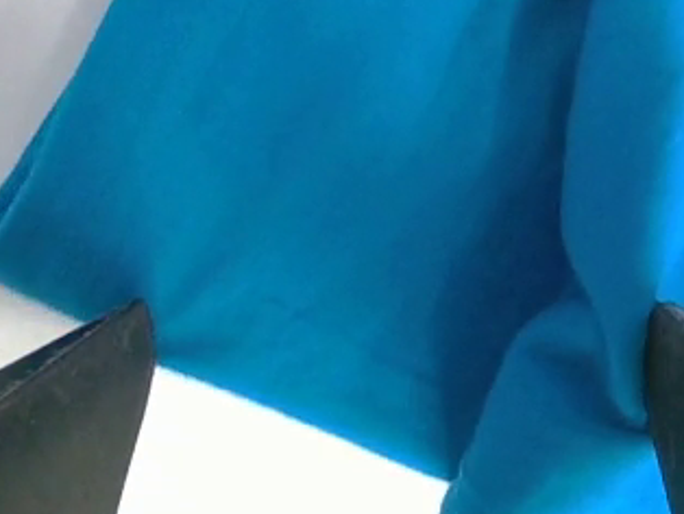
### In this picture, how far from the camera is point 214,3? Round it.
14cm

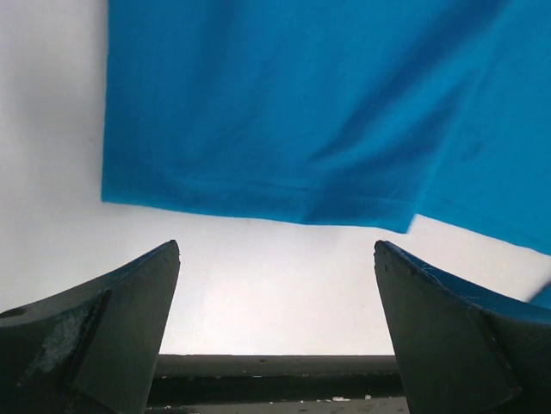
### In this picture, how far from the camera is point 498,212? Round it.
23cm

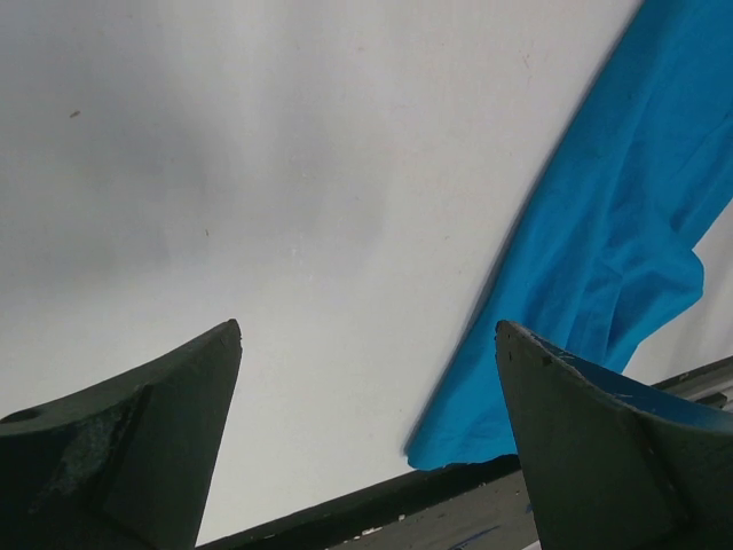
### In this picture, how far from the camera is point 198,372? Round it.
11cm

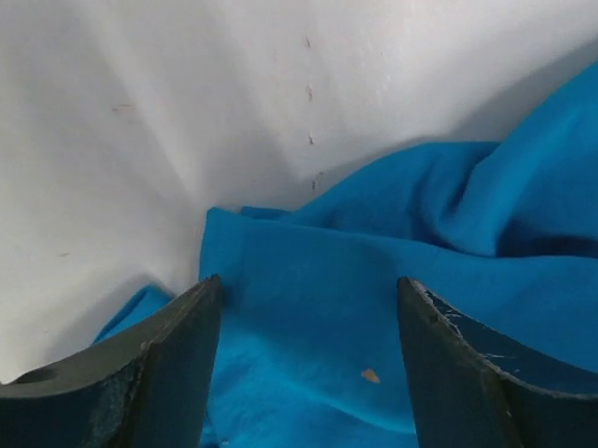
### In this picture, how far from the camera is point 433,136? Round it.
16cm

